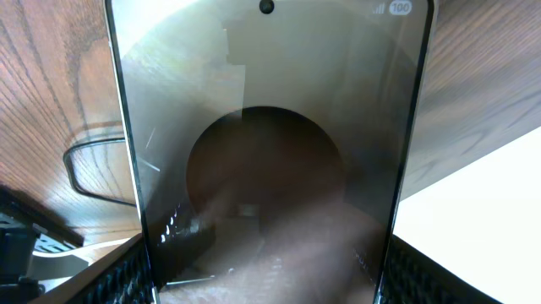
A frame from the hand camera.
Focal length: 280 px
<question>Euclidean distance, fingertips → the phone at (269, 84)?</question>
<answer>0.056 m</answer>
